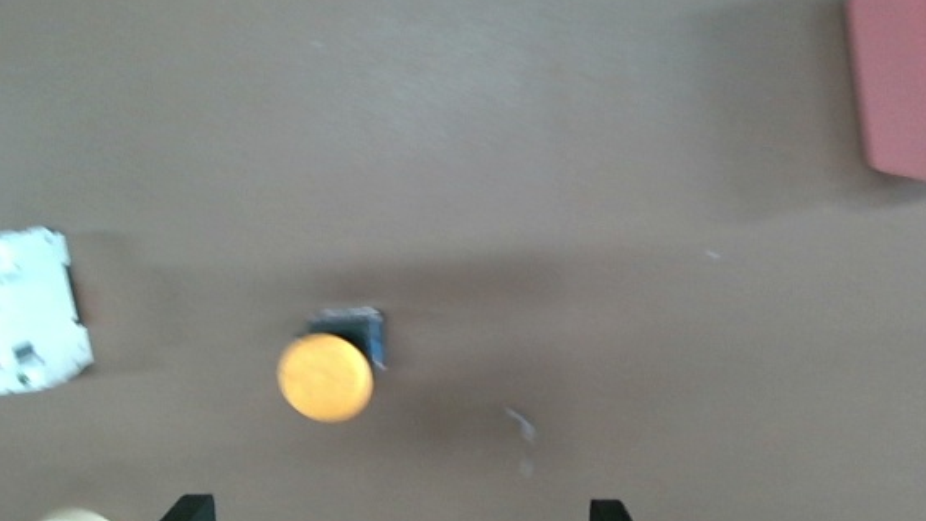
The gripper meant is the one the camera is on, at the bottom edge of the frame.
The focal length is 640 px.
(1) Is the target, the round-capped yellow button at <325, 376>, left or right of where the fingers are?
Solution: Left, I think.
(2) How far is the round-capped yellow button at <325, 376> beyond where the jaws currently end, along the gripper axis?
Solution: Still 4.7 in.
